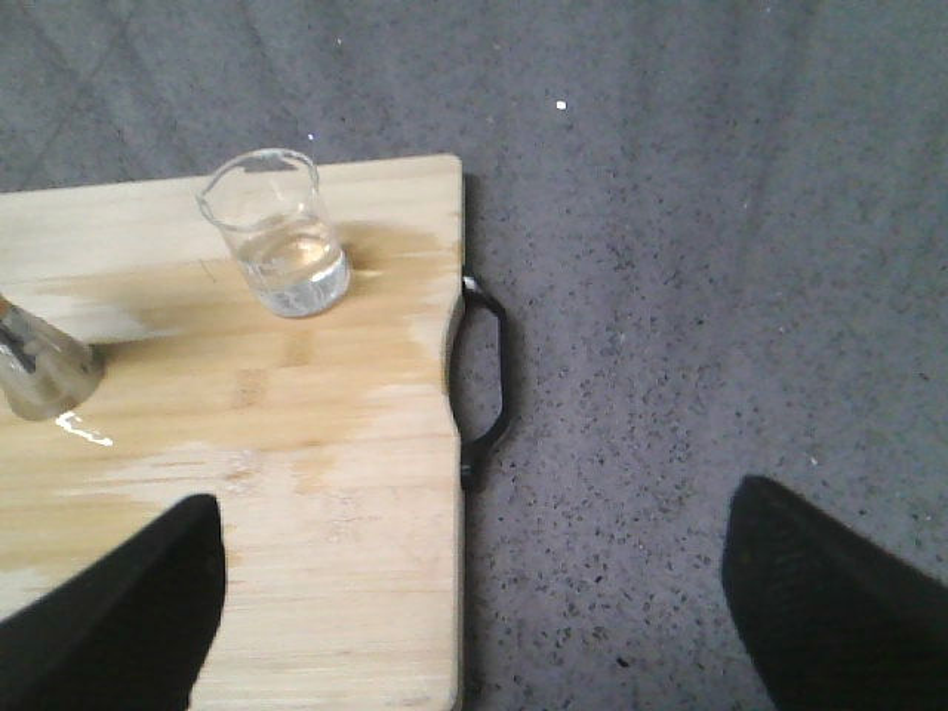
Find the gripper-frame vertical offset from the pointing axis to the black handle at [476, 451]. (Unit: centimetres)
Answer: Down: 6.8 centimetres.
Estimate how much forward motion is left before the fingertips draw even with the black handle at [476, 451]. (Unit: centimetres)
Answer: 15.0 centimetres.
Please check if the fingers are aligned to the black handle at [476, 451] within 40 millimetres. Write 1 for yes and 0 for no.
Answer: 0
